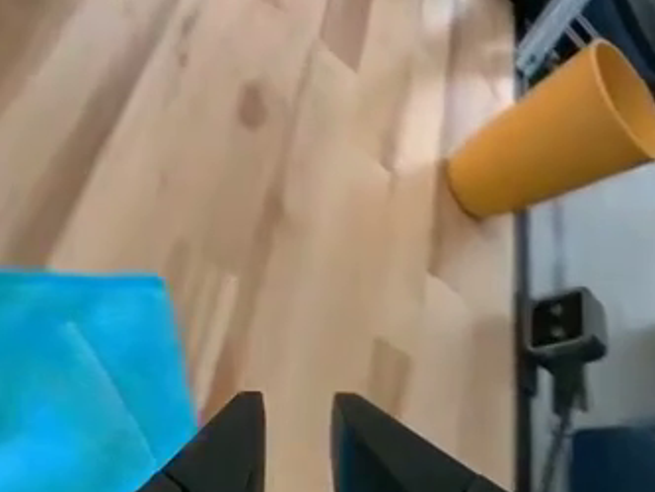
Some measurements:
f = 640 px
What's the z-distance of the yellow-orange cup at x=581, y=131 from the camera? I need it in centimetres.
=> 39.7 centimetres
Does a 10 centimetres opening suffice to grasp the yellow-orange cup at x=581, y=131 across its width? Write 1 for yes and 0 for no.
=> 1
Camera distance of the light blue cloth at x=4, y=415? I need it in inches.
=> 8.9 inches
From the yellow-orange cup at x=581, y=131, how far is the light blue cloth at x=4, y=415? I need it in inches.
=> 14.7 inches
